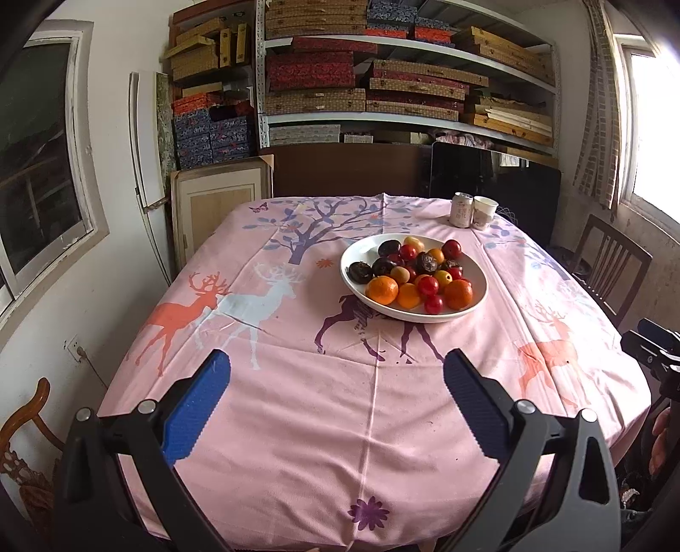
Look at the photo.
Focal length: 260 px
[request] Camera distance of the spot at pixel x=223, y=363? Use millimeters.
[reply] 104mm
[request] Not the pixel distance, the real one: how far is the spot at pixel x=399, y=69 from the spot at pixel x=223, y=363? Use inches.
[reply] 63.2in
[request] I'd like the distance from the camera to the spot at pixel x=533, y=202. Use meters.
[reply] 1.242m
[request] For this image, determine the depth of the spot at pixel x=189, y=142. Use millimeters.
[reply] 1279mm
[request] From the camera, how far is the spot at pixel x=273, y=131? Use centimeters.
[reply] 126.6cm
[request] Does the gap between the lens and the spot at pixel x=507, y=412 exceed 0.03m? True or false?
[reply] true
